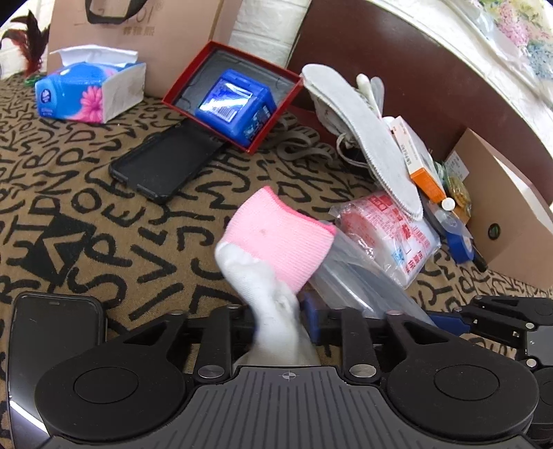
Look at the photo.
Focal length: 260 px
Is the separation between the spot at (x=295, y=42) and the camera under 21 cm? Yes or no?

no

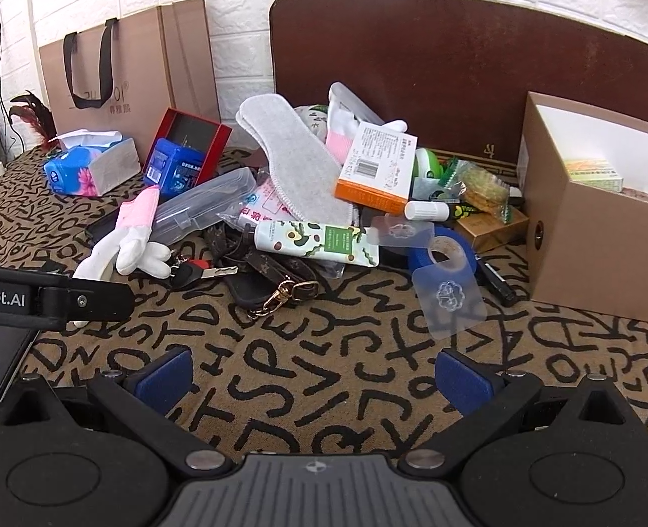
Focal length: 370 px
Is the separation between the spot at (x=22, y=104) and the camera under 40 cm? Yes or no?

no

